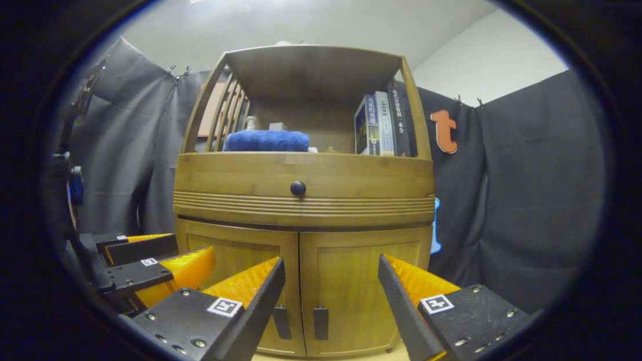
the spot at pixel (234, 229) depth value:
31.6 centimetres.
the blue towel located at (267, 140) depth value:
38.7 centimetres.
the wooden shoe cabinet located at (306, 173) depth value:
34.9 centimetres.
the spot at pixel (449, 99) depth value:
108.1 centimetres.
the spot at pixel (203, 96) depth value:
42.3 centimetres.
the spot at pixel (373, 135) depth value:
53.3 centimetres.
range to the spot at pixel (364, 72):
63.4 centimetres.
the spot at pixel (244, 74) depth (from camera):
65.3 centimetres.
